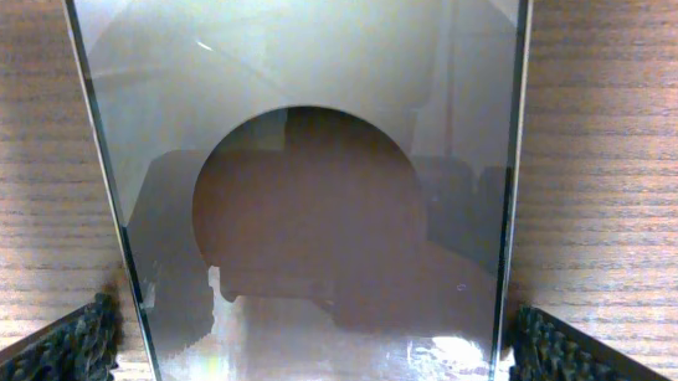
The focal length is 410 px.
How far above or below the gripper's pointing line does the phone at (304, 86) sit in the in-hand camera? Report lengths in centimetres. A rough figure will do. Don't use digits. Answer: Up: six centimetres.
